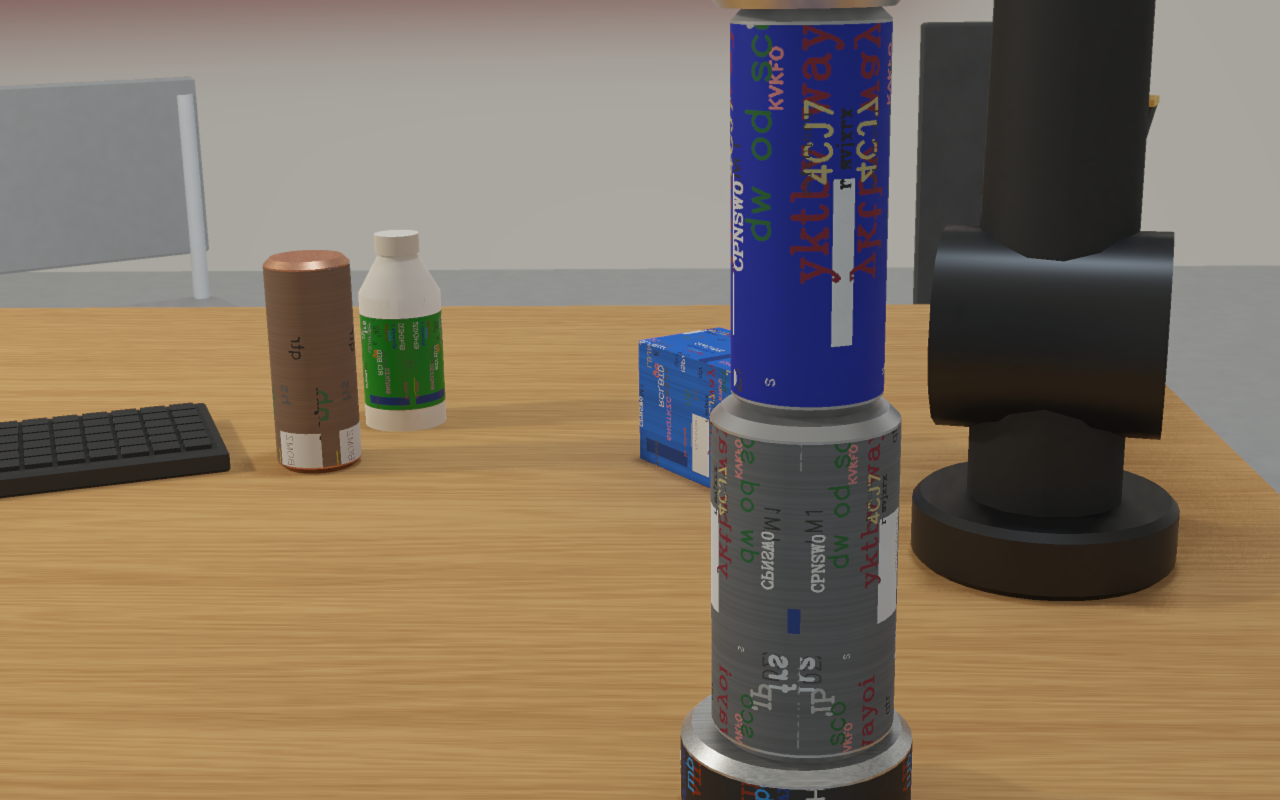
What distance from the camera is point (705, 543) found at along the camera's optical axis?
0.887 meters

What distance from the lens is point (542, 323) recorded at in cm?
143.9

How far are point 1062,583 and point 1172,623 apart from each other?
54 millimetres

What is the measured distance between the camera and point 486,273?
18.536ft

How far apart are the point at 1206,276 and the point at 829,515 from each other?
5.202 meters

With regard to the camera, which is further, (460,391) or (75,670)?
(460,391)

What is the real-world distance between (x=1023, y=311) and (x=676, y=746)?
0.917 ft

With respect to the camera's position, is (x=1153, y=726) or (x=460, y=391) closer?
(x=1153, y=726)

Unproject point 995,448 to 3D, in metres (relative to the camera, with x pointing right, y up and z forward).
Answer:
(0.179, -0.024, 0.822)

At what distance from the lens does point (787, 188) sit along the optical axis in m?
0.524

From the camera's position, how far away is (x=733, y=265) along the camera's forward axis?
0.550 m

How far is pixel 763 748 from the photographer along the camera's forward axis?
56.7 cm

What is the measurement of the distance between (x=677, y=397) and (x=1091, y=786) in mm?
427

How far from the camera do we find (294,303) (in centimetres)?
98.9

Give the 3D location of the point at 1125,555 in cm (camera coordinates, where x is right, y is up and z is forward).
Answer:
(23.7, -7.6, 79.4)

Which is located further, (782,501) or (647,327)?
(647,327)

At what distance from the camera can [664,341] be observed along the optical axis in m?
1.015
